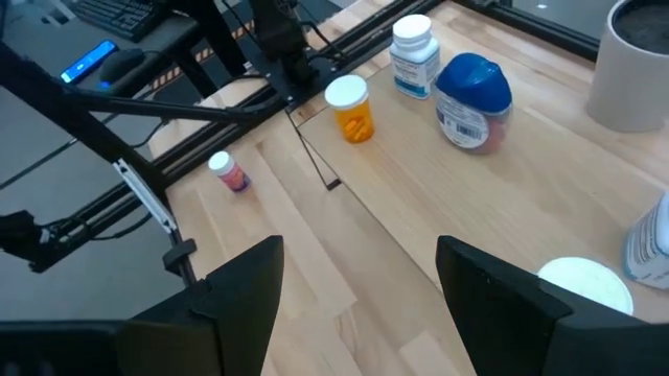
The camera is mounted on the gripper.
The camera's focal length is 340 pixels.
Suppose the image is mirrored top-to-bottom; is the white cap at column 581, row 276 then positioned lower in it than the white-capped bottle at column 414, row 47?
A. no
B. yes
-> A
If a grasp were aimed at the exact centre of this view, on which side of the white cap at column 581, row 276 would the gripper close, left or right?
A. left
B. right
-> A
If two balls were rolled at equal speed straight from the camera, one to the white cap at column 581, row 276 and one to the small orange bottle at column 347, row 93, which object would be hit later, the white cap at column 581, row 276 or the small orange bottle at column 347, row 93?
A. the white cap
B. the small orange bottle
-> B
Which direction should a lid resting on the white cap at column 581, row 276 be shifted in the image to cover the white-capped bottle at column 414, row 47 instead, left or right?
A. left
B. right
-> A
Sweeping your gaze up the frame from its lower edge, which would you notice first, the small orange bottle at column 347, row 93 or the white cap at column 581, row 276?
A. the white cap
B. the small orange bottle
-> A
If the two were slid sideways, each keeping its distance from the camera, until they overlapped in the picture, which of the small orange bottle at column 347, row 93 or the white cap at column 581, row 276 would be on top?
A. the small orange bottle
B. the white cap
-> B
